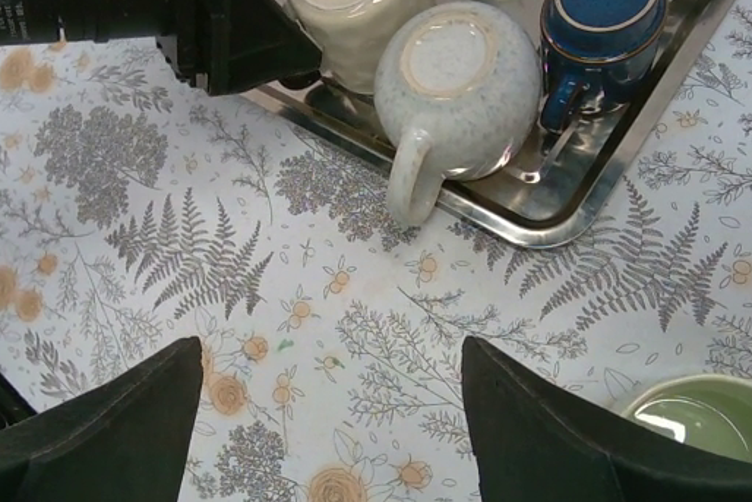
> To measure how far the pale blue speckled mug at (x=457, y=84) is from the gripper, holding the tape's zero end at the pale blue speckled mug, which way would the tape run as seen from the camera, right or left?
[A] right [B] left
B
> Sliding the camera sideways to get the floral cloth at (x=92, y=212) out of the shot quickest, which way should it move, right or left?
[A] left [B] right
B
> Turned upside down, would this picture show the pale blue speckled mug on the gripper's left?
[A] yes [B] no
A
